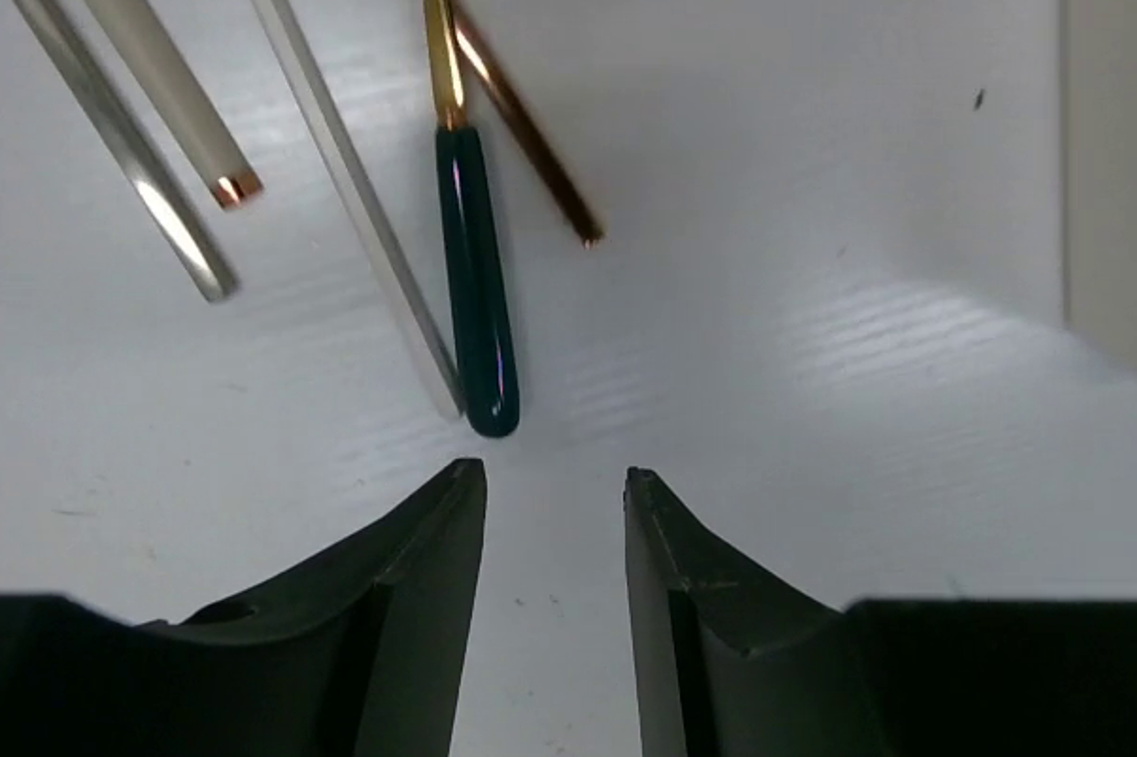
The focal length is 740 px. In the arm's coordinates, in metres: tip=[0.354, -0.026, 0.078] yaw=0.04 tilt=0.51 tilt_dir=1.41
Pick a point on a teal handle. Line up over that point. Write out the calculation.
Teal handle: pixel (469, 225)
Where the gripper would land: (533, 368)
Gap right in the picture ≈ -0.015 m
Gap up in the picture ≈ 0.042 m
Picture right, in the arm's axes = (cos(yaw), sin(yaw)) = (cos(0.04), sin(0.04)) = (0.999, 0.040)
Picture up, in the arm's axes = (-sin(yaw), cos(yaw)) = (-0.040, 0.999)
Move = gap right × picture right + gap up × picture up = -0.015 × (0.999, 0.040) + 0.042 × (-0.040, 0.999) = (-0.017, 0.041) m
New position = tip + move = (0.354, -0.026) + (-0.017, 0.041) = (0.337, 0.015) m
Distance to move = √((-0.017)² + 0.041²) = 0.044 m
Already lined up (within 0.02 m)? 0.044 ≥ 0.02, so no
